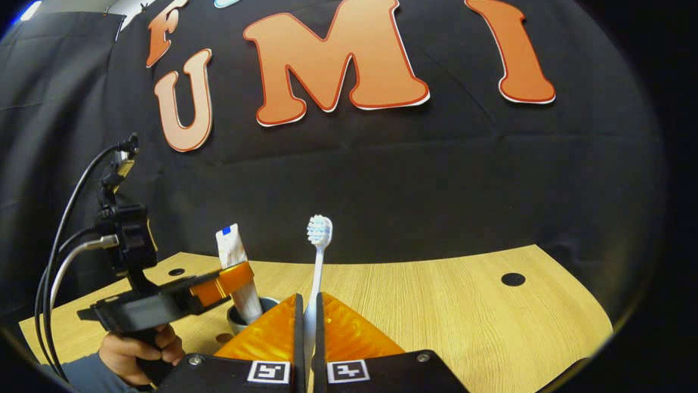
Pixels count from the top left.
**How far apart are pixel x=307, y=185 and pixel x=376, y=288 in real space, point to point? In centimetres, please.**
29.5 cm.

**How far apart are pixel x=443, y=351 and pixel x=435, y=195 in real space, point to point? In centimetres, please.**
33.2 cm.

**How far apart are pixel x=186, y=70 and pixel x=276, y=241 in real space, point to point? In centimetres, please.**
61.6 cm.

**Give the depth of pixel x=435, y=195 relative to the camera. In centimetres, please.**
47.6 cm.

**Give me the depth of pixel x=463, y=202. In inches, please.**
18.5 in.

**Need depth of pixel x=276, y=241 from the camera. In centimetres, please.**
60.7 cm.

